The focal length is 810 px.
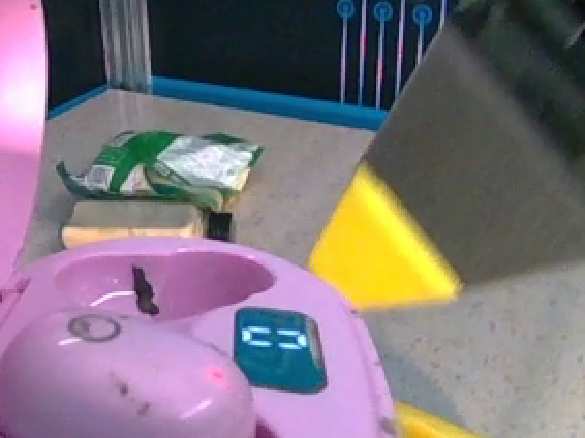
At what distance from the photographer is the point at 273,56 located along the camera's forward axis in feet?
2.735

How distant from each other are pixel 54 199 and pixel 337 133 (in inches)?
10.26

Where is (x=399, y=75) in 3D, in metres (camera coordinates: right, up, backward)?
(0.100, 0.137, -0.784)

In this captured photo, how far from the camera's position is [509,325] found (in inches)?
18.88

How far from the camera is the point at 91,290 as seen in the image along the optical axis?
93 millimetres

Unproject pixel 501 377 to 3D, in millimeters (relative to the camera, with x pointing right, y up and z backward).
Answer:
(103, -79, -439)

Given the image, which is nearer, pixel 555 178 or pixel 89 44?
pixel 555 178

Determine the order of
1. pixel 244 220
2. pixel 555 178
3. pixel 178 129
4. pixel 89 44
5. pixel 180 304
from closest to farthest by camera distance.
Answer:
pixel 180 304
pixel 555 178
pixel 244 220
pixel 178 129
pixel 89 44

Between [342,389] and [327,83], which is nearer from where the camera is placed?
[342,389]

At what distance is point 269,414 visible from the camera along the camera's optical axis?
6.8 cm

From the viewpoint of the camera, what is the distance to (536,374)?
1.451 feet

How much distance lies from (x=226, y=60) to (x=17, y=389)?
2.698ft

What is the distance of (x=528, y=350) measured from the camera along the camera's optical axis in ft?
1.513

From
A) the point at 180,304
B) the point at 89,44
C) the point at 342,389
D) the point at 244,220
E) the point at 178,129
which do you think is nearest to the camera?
the point at 342,389

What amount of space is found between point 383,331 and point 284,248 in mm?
106

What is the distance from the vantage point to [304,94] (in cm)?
83.7

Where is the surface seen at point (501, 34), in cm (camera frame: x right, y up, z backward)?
(4.6, 4.1, -18.6)

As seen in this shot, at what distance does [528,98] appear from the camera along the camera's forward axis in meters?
0.183

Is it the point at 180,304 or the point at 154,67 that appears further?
the point at 154,67

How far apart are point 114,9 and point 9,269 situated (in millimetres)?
812

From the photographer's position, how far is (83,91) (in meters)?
0.862

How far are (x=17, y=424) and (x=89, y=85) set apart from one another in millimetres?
849
